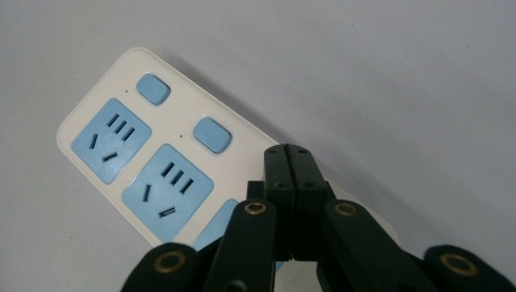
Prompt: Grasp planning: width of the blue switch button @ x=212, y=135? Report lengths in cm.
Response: ~1.1 centimetres

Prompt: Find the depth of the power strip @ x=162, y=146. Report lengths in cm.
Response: ~12.6 centimetres

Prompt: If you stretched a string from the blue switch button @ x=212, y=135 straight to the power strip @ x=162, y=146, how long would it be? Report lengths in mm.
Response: ~25 millimetres

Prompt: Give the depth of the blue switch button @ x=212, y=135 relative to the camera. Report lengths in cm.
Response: ~12.2 centimetres

